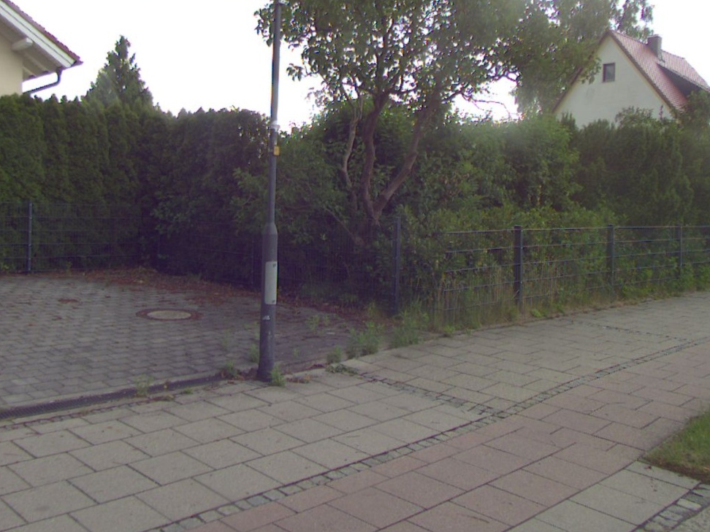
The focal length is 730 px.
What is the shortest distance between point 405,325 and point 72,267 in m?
6.43

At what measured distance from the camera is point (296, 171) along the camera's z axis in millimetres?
8897

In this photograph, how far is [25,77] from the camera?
55.0 ft

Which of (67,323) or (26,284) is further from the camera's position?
(26,284)

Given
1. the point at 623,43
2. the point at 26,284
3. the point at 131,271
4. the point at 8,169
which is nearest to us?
the point at 26,284

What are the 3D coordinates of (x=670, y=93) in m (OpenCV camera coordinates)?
(13.54, -7.33, 33.51)

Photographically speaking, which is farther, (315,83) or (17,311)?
(17,311)

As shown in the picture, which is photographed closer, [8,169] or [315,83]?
[315,83]

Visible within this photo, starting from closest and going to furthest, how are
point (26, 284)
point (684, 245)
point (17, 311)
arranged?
1. point (17, 311)
2. point (26, 284)
3. point (684, 245)

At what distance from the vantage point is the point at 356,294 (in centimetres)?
894

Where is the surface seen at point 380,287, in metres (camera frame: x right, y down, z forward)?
(0.27, 0.23, 8.68)

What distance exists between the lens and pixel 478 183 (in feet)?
36.0

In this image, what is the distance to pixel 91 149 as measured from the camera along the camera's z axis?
11353 millimetres

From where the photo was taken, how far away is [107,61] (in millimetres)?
34250

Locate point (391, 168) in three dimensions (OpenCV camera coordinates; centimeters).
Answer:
(42, -117, 909)

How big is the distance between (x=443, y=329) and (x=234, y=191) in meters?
4.21

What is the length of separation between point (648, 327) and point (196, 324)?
204 inches

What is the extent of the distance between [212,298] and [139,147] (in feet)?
14.3

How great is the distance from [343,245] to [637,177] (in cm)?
657

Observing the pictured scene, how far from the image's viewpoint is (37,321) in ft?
23.3

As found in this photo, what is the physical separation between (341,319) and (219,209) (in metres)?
3.67

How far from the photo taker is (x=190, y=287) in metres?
9.86

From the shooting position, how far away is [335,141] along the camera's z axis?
10419mm
